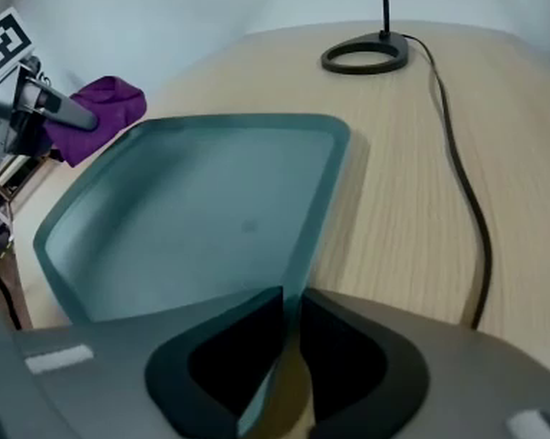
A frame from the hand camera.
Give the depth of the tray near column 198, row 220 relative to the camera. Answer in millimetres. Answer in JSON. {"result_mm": 164}
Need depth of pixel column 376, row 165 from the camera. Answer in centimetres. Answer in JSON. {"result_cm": 15.3}
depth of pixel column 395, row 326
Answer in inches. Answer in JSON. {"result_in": 2.7}
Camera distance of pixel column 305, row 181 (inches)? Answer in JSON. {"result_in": 6.1}
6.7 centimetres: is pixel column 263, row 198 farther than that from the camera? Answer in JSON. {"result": true}
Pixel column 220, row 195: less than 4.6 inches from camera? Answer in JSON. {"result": false}
